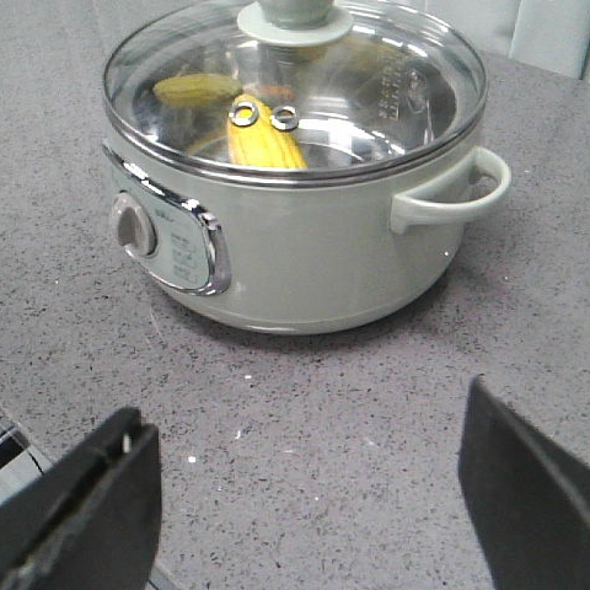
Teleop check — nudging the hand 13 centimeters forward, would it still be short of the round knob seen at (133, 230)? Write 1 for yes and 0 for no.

1

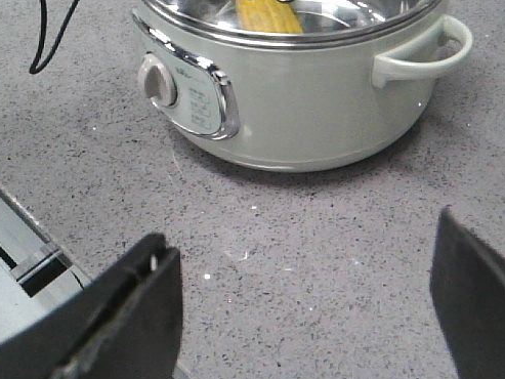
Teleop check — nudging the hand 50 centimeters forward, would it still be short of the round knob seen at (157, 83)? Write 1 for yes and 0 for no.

0

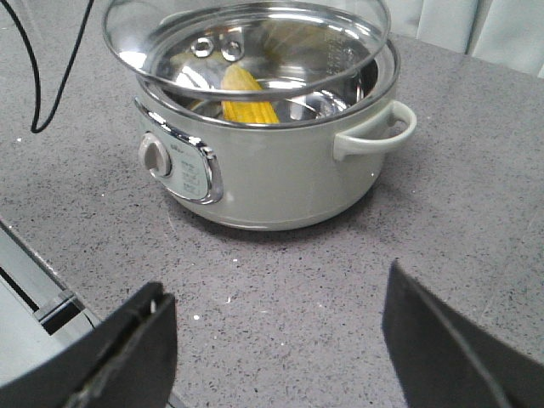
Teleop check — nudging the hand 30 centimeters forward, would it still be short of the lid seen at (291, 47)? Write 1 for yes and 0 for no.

1

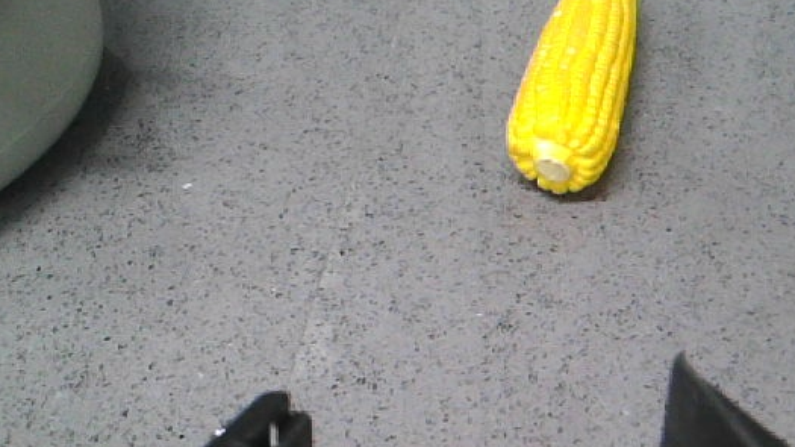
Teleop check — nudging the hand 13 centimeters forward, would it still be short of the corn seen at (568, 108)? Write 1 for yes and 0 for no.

1

